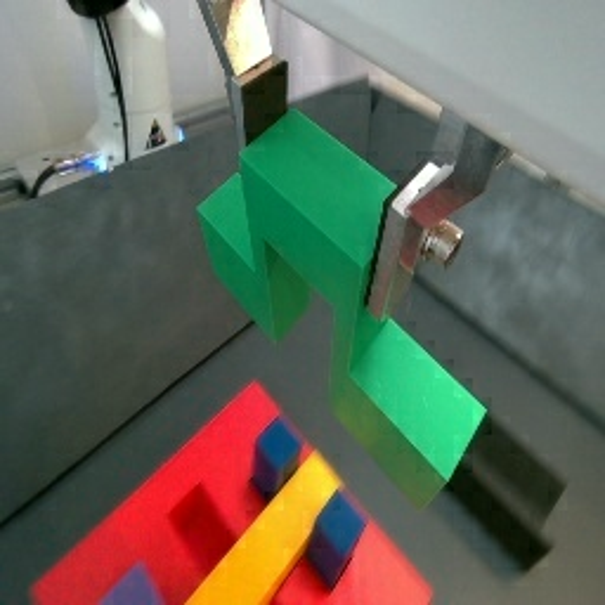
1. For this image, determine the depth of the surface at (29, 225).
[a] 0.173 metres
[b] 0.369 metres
b
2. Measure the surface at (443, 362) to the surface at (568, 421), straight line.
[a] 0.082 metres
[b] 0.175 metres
b
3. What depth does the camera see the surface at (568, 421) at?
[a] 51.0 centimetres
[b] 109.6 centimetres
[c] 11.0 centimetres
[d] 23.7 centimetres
a
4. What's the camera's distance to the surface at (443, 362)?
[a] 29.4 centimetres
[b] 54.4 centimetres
b
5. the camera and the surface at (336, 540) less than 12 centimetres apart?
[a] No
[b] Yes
a
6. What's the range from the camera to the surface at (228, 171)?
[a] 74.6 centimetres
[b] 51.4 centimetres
b
